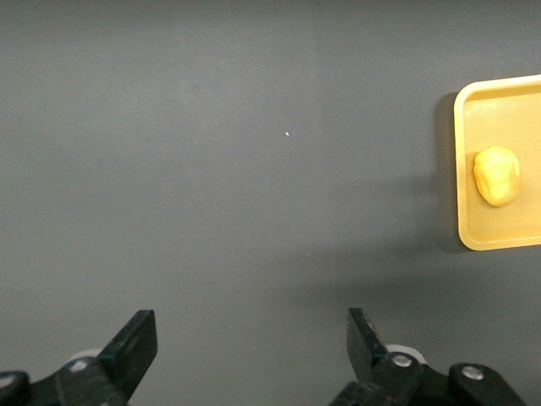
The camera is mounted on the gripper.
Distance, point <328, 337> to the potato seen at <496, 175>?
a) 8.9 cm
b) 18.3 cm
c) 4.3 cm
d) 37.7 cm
d) 37.7 cm
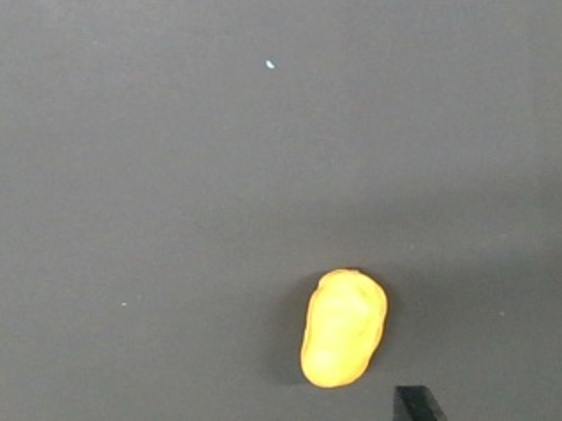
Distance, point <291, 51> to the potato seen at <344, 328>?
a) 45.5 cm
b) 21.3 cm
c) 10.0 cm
b) 21.3 cm
